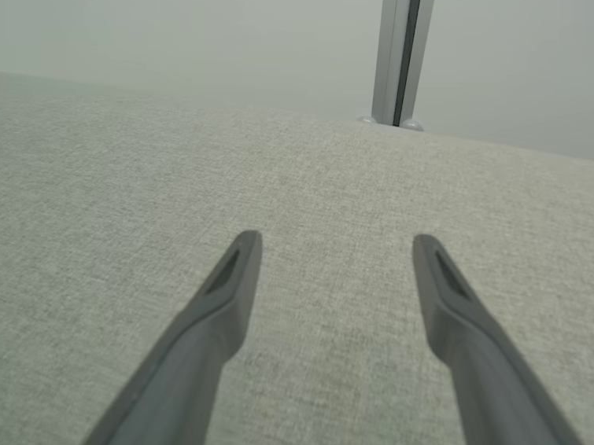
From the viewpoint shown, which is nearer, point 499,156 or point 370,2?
point 499,156

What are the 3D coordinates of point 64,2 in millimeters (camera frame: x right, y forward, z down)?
(-401, 698, -381)

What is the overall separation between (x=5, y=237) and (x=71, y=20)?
694 millimetres

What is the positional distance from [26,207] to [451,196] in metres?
0.22

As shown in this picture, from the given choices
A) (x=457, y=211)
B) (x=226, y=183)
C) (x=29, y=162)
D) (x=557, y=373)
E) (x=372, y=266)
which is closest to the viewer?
(x=557, y=373)

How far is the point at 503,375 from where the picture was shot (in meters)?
0.06

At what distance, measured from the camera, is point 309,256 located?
0.561 ft

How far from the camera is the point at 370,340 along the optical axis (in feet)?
0.45

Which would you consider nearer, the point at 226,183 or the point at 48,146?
the point at 226,183

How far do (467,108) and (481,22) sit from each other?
0.12m

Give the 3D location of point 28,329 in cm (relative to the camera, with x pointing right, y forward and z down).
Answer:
(-9.5, 14.6, 3.8)

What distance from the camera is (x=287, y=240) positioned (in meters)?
0.18

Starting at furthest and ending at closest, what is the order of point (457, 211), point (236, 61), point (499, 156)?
point (236, 61), point (499, 156), point (457, 211)

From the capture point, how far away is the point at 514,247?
0.17m

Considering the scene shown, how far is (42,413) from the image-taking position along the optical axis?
0.12m

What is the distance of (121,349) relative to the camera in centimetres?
13.8

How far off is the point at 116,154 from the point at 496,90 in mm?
498

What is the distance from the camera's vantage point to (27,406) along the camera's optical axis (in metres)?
0.12

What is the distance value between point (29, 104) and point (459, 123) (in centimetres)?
52.4

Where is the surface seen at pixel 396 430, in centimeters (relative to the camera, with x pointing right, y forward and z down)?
(3.0, 11.2, 6.2)

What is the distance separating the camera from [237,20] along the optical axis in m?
0.60

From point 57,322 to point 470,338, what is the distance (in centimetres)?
14.3

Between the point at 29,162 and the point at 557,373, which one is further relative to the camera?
the point at 29,162
